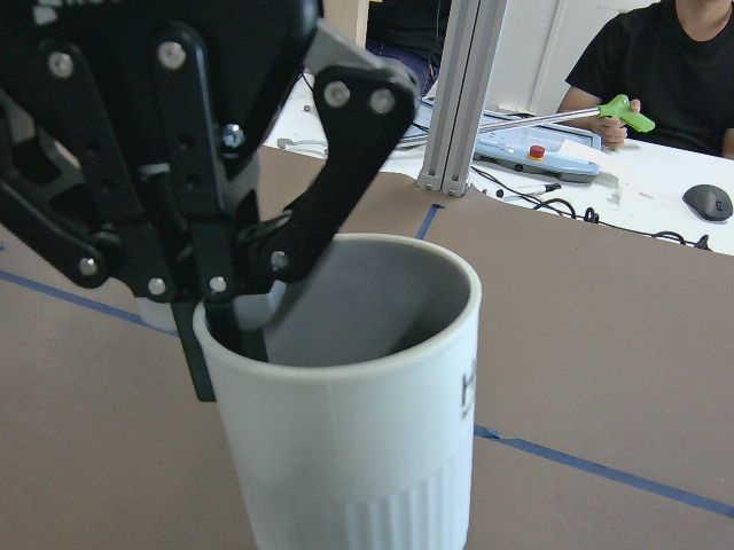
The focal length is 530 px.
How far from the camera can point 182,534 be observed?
1.094 feet

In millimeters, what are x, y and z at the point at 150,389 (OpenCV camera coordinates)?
(-173, 92, 422)

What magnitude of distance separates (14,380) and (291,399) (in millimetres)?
383

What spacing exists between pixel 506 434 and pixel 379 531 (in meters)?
0.29

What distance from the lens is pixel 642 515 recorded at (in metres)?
0.38

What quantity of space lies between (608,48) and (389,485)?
154.8 centimetres

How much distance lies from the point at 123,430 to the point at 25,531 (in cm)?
8.4

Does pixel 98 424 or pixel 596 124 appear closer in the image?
pixel 98 424

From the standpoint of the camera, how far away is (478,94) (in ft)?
2.09

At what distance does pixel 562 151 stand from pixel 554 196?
6.01 inches

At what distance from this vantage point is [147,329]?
47.4 centimetres

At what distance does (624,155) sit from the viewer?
118.2 cm

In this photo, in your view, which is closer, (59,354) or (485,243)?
(59,354)

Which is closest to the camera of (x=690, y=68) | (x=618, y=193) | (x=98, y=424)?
(x=98, y=424)

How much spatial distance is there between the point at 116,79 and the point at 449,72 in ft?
1.86

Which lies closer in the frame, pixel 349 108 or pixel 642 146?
pixel 349 108

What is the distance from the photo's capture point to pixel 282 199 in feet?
2.23

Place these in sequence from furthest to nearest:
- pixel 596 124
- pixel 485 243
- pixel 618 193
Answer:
pixel 596 124 → pixel 618 193 → pixel 485 243

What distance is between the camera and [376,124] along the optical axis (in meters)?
0.12

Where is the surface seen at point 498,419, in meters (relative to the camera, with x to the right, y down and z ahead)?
(0.106, 0.120, 0.432)

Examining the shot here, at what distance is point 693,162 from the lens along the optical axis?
1194 millimetres

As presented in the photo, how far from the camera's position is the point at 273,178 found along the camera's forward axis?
725 millimetres

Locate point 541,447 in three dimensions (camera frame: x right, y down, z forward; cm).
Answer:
(13.5, 13.6, 41.4)
